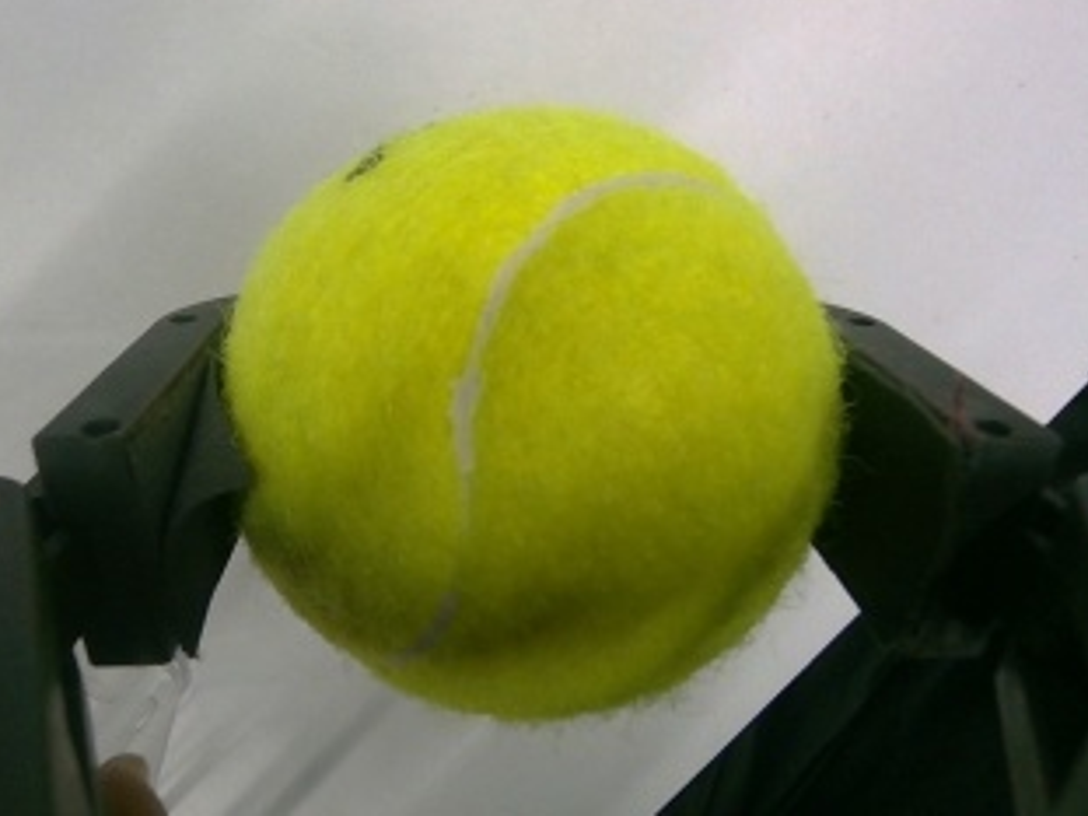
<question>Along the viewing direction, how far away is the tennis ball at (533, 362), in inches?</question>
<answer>2.7 inches</answer>
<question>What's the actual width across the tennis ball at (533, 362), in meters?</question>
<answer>0.065 meters</answer>
